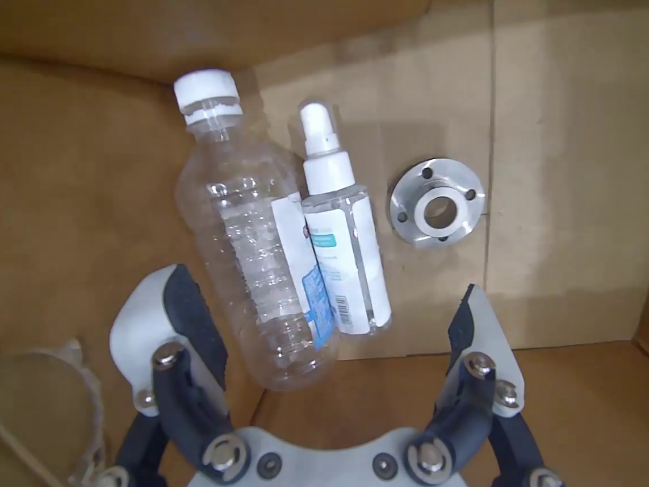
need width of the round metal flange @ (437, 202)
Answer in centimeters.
6.0 cm

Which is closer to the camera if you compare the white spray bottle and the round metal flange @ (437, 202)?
The white spray bottle

